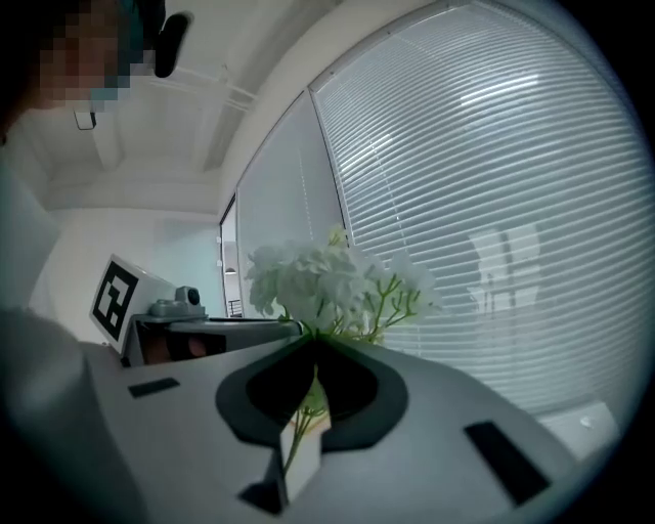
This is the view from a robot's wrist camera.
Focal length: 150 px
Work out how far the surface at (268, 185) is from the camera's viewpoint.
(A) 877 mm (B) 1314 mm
A
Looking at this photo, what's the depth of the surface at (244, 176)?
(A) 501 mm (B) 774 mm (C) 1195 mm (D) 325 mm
C
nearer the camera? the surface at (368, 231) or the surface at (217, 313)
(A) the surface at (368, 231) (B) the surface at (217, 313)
A
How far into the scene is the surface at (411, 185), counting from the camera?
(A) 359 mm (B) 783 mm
A
